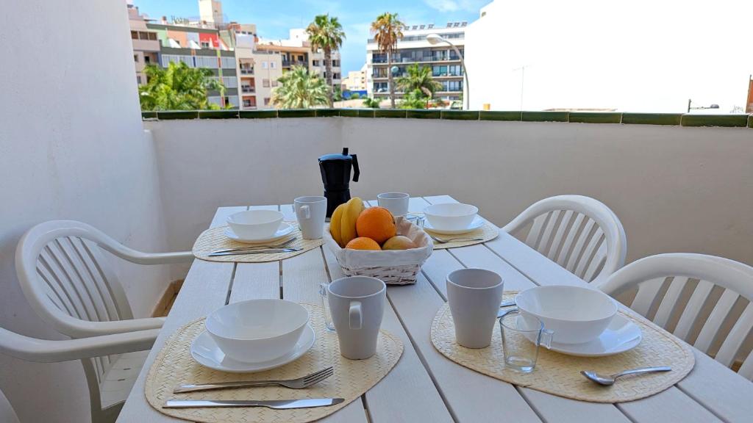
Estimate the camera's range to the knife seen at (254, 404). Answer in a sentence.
The knife seen at (254, 404) sits about 76.4 centimetres away.
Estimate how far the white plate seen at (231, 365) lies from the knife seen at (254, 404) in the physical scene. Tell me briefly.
Around 8.9 centimetres, point to point.
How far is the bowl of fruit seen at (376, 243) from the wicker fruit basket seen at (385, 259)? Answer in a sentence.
I'd say 6.3 centimetres.
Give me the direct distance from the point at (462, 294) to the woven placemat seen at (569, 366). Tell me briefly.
17.7 centimetres
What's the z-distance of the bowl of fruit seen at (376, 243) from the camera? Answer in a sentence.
It's about 113.9 centimetres away.
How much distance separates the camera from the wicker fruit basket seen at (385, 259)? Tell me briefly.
108.3 centimetres.
